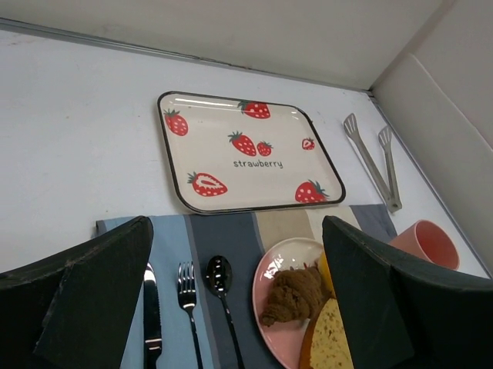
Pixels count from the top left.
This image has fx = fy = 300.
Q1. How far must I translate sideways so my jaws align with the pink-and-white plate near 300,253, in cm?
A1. My estimate is 9.1 cm to the right.

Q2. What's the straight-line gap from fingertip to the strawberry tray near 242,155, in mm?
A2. Close to 426 mm.

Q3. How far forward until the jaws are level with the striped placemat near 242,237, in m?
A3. The striped placemat near 242,237: 0.153 m.

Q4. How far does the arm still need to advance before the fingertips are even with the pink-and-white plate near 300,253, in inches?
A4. 5.8 in more.

